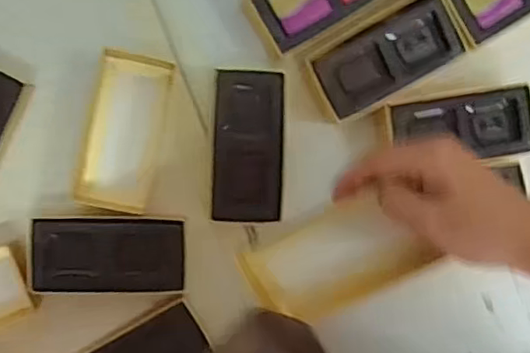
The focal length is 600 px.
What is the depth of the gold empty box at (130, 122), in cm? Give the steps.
Opposite edges: (143, 56), (109, 211)
Real span ≈ 12.0 cm
Span in pixels = √((143 − 109)² + (211 − 56)²) = 159 px
Distance = focal length × real span / span in pixels = 600 × 12.0 / 159 = 45.3 cm
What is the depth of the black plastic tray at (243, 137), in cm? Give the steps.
Opposite edges: (250, 70), (246, 224)
Real span ≈ 11.8 cm
Span in pixels = √((250 − 246)² + (224 − 70)²) = 154 px
Distance = focal length × real span / span in pixels = 600 × 11.8 / 154 = 46.0 cm
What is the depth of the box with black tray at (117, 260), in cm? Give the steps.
Opposite edges: (30, 255), (185, 255)
Real span ≈ 11.7 cm
Span in pixels = 185 − 30 = 155 px
Distance = focal length × real span / span in pixels = 600 × 11.7 / 155 = 45.3 cm
